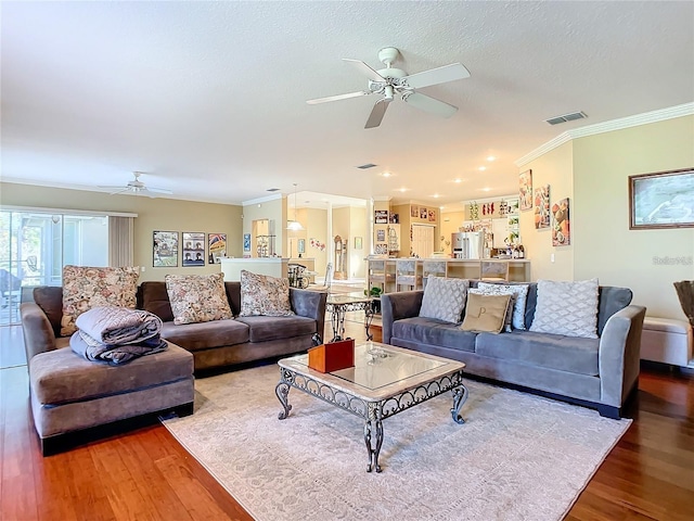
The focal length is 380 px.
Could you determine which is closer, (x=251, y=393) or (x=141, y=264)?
(x=251, y=393)

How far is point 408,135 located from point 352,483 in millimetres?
3870

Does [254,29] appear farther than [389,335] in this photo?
No

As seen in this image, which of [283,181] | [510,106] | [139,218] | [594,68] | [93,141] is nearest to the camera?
[594,68]

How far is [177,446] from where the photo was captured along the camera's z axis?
235cm

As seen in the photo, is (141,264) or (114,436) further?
(141,264)

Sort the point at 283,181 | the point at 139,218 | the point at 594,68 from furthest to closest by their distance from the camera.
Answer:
the point at 139,218 → the point at 283,181 → the point at 594,68

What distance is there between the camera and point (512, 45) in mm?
2666

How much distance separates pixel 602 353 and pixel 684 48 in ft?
7.50

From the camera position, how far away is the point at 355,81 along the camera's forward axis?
322cm

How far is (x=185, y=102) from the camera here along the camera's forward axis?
3.62m

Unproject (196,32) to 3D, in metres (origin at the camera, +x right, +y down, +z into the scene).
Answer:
(-0.99, -1.51, 2.49)

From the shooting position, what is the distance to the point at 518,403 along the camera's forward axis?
3.03 meters

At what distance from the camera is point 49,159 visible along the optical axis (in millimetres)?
5711

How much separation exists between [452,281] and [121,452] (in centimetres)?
334

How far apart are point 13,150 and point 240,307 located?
4.10m

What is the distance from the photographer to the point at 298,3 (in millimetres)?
2207

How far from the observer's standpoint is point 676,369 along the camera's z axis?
3.91 metres

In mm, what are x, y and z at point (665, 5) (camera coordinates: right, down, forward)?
(1912, -1527, 2256)

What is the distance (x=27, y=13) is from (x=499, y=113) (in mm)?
3918

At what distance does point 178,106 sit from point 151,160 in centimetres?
248

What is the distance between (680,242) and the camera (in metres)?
3.95

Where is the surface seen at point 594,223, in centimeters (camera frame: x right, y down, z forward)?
(296, -45, 448)
